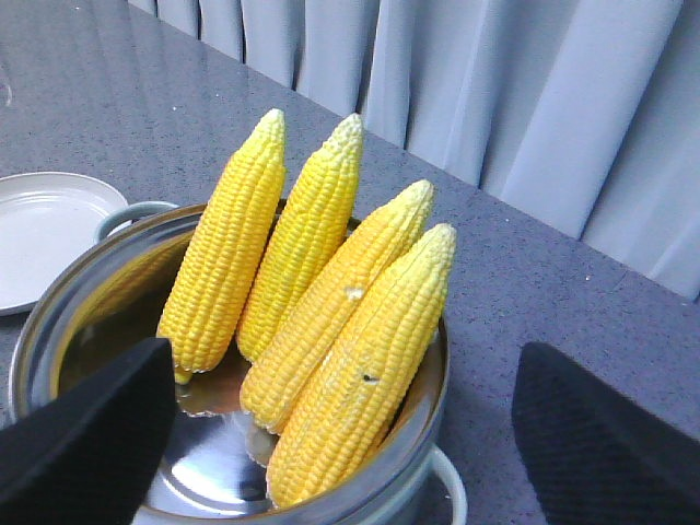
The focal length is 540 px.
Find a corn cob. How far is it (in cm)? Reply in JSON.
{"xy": [312, 224], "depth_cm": 34.3}
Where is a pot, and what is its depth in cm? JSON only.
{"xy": [103, 305], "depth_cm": 34.6}
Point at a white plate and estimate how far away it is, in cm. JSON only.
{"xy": [51, 210], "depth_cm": 56.6}
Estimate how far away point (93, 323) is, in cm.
33.8
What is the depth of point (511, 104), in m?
0.595
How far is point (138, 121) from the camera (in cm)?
72.9
